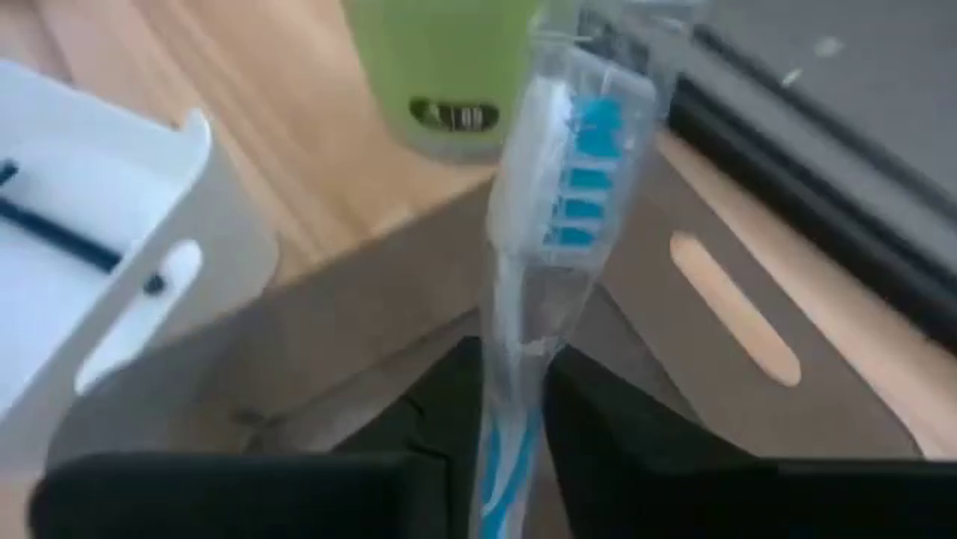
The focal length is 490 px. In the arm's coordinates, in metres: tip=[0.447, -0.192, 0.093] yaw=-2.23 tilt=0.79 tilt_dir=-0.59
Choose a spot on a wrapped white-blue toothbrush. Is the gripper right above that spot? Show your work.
Wrapped white-blue toothbrush: at (552, 165)
Spot straight below the gripper: (517, 416)
Error right in the image ~ 0.006 m
Error up in the image ~ 0.025 m
Image right, in the arm's axes = (cos(yaw), sin(yaw)) = (cos(-2.23), sin(-2.23)) = (-0.612, -0.790)
Image up, in the arm's axes = (-sin(yaw), cos(yaw)) = (0.790, -0.612)
Move = error right * image right + error up * image up = 0.006 * (-0.612, -0.790) + 0.025 * (0.790, -0.612) = (0.016, -0.020) m
Goal = tip + move = (0.447, -0.192) + (0.016, -0.020) = (0.463, -0.212) m
Length of the move = sqrt(0.016**2 + (-0.020)**2) = 0.026 m
Lined up (within 0.02 m)? 0.026 >= 0.02, so no
